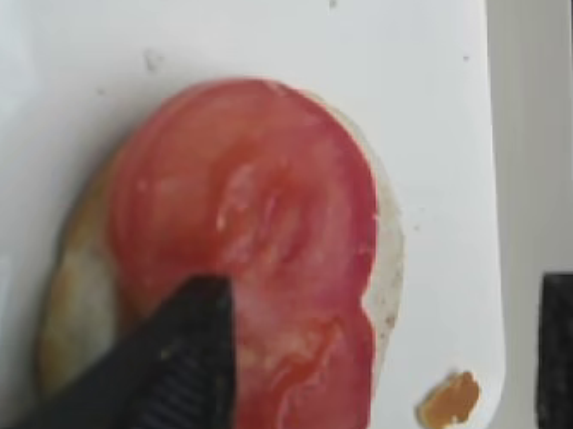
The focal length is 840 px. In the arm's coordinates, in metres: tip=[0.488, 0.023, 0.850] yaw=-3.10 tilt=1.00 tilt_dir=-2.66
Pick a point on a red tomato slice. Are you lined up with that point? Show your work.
Red tomato slice: at (241, 181)
Where the gripper would land, going straight down: (114, 290)
Offset right in the image ≈ 0.007 m
Offset up in the image ≈ 0.021 m
Image right, in the arm's axes = (cos(yaw), sin(yaw)) = (cos(-3.10), sin(-3.10)) = (-0.999, -0.042)
Image up, in the arm's axes = (-sin(yaw), cos(yaw)) = (0.042, -0.999)
Move = offset right × image right + offset up × image up = 0.007 × (-0.999, -0.042) + 0.021 × (0.042, -0.999) = (-0.006, -0.021) m
Target = tip + move = (0.488, 0.023) + (-0.006, -0.021) = (0.482, 0.002) m
Distance to move = √((-0.006)² + (-0.021)²) = 0.022 m
Lined up (within 0.02 m)? 0.022 ≥ 0.02, so no
